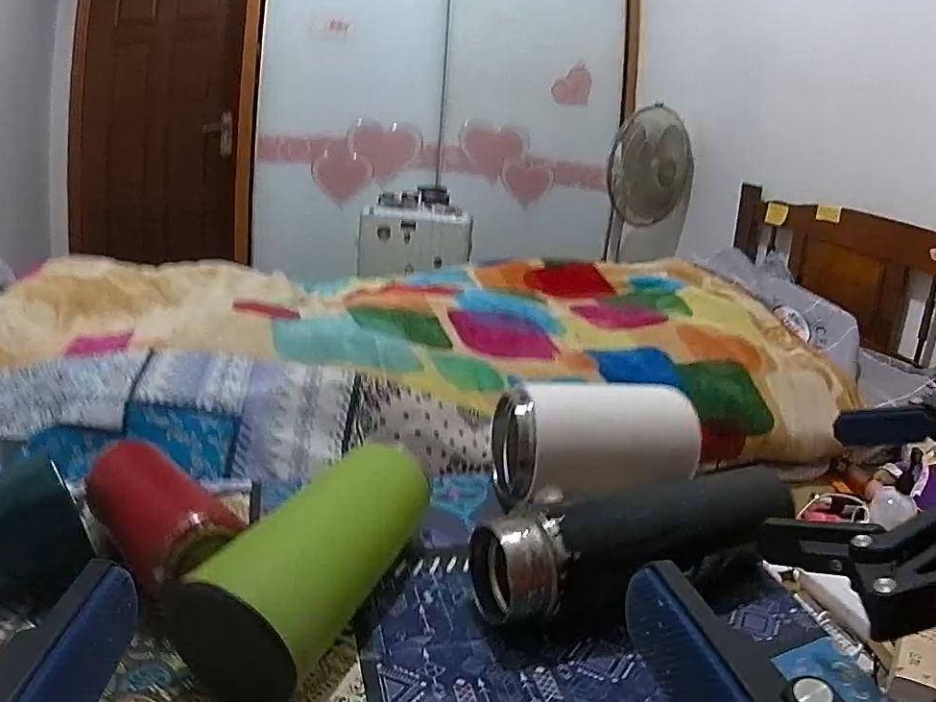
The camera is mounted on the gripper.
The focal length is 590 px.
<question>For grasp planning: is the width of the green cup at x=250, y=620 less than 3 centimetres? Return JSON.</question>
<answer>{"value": false}</answer>
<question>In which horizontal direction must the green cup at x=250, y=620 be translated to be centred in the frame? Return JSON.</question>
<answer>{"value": "right"}</answer>
